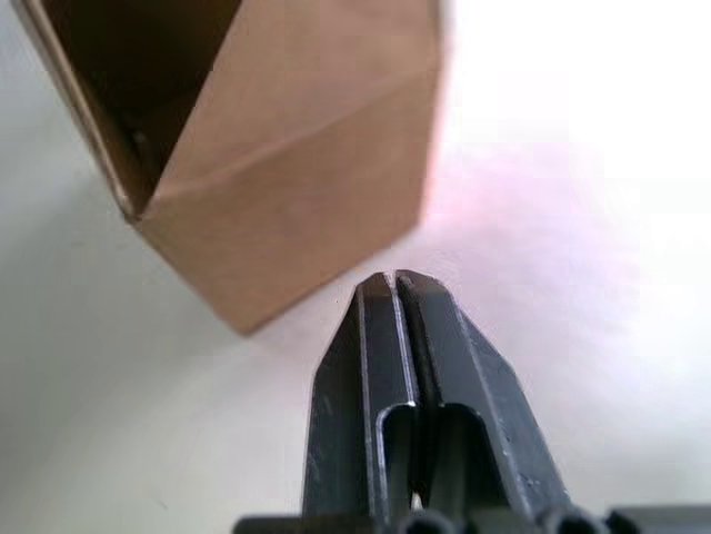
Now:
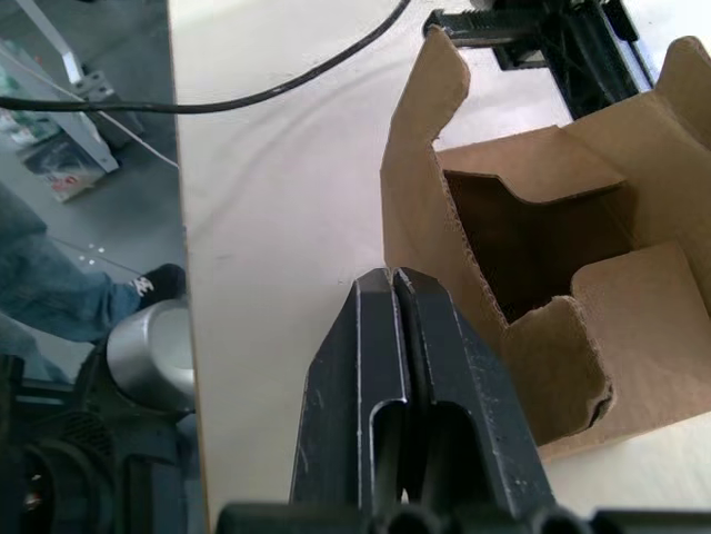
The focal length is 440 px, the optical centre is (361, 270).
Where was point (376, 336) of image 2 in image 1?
on the gripper
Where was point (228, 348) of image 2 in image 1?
out of view
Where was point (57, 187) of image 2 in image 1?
out of view
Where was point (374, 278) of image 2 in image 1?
on the gripper
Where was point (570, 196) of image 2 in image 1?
out of view
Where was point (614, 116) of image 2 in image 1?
out of view
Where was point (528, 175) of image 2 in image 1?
out of view
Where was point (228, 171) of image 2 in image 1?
out of view
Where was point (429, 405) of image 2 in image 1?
on the gripper
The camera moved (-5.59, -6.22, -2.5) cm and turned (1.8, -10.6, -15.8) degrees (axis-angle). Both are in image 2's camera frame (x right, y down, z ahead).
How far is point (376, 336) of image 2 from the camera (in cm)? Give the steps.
Match in image 1: it moves with the camera, so can't triangulate
Estimated depth ≈ 6.7 cm
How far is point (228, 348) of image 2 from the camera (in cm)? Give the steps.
Match in image 1: out of view, so can't triangulate
Estimated depth ≈ 18.9 cm
